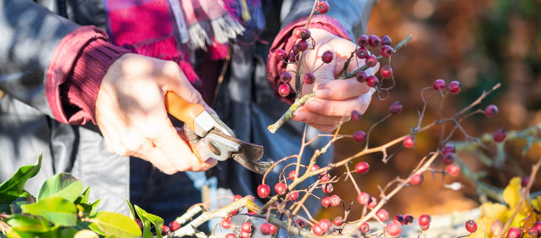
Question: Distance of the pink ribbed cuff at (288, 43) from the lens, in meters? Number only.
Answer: 0.599

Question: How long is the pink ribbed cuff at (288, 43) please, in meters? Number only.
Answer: 0.091

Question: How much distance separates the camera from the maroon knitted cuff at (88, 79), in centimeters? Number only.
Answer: 51.8

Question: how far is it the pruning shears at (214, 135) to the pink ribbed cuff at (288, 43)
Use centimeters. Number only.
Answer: 14.4

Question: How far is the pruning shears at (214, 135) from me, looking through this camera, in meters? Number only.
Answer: 0.517

